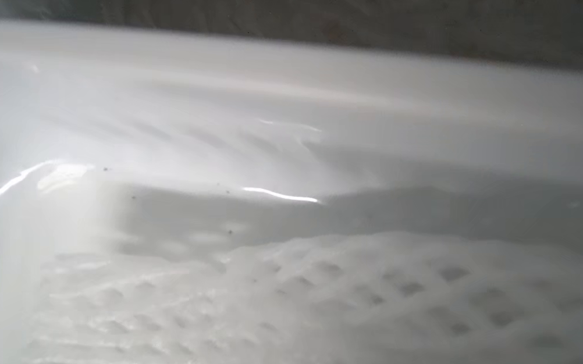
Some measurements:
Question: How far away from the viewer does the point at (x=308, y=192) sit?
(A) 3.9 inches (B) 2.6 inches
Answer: A

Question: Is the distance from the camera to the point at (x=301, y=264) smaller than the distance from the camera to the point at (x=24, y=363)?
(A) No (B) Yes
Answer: B

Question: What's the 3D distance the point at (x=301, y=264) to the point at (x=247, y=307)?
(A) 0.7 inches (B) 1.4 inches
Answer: A

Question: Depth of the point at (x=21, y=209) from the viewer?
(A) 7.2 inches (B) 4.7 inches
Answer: B

